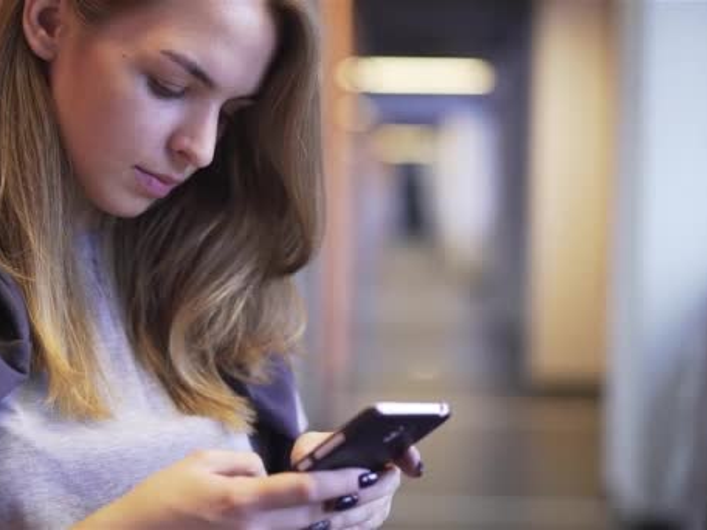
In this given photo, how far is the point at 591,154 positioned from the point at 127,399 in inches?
237

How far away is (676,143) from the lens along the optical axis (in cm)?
420

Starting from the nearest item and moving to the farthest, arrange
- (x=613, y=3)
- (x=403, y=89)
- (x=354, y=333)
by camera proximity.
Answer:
(x=613, y=3)
(x=354, y=333)
(x=403, y=89)

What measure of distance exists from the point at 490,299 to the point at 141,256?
11514 millimetres

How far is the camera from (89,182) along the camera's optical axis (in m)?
1.12

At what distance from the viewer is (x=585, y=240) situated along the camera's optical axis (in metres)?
6.90

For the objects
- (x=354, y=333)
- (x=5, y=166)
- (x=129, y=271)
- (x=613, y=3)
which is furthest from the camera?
(x=354, y=333)

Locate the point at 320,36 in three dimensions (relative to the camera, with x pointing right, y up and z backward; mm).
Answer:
(-40, 271, -1197)

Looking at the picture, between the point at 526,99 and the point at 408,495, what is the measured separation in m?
4.54

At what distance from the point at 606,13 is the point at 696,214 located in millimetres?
2992

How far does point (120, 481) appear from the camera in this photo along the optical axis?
3.53 feet

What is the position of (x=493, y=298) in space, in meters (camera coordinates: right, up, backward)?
(1.65, -0.39, -12.00)

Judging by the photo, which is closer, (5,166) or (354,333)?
(5,166)

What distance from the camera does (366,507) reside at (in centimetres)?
107

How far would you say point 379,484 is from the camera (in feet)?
3.48

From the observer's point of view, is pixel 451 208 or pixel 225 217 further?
pixel 451 208

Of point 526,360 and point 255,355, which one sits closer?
point 255,355

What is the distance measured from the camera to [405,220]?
37.5 meters

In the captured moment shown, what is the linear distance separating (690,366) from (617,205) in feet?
2.79

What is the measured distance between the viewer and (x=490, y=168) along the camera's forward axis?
1336cm

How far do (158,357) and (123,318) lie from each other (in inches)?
2.7

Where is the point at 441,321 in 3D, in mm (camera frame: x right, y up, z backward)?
(1001, -648, -11619)

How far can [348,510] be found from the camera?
103cm
